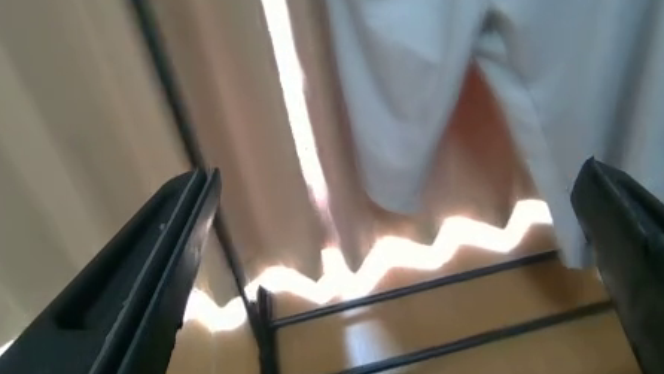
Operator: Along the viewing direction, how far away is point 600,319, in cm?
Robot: Roughly 86.9 centimetres.
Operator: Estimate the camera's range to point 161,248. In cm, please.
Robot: Approximately 11.9 centimetres.
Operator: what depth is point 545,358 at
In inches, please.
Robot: Maybe 32.6 inches.
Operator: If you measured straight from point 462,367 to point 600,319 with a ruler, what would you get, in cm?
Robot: ~28.0 centimetres
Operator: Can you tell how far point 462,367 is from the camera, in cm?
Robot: Maybe 84.5 centimetres.
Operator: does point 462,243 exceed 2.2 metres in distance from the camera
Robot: No.
